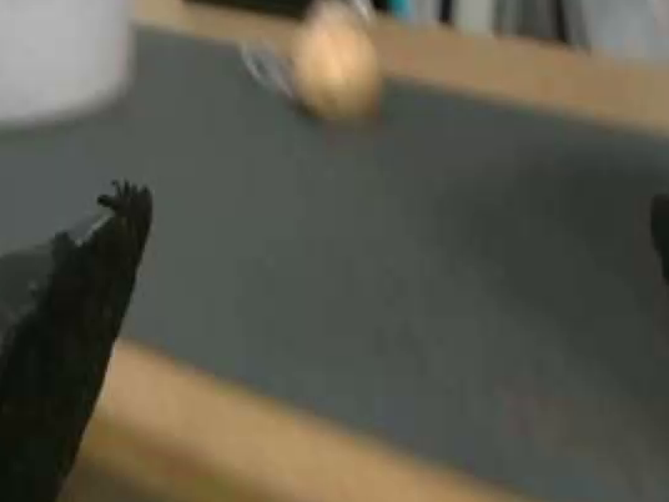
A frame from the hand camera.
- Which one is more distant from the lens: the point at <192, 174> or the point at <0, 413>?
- the point at <192, 174>
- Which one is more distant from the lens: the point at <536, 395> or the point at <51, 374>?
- the point at <536, 395>
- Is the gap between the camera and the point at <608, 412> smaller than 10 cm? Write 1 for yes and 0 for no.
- 0
